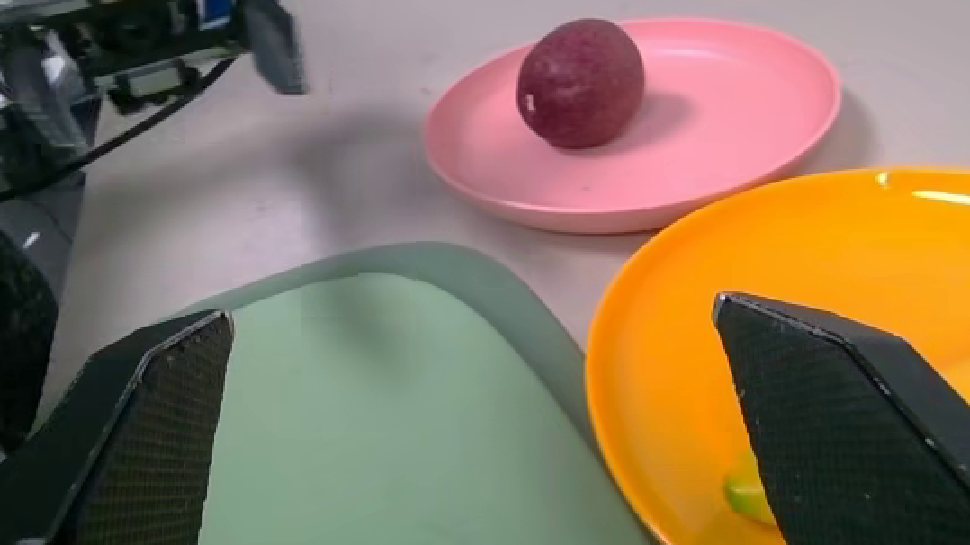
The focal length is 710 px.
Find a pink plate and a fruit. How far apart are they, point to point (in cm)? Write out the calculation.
Pink plate: at (742, 98), depth ~ 35.2 cm
Fruit: at (582, 80), depth ~ 32.9 cm
Difference in the image plane ~ 8.6 cm
Depth difference = 35.2 - 32.9 = 2.3 cm
Total distance = sqrt(difference in the image plane**2 + depth difference**2) = sqrt(8.6**2 + 2.3**2) = 8.9 cm
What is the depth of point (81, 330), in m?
0.340
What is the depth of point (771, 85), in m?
0.351
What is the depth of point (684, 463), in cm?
20.1
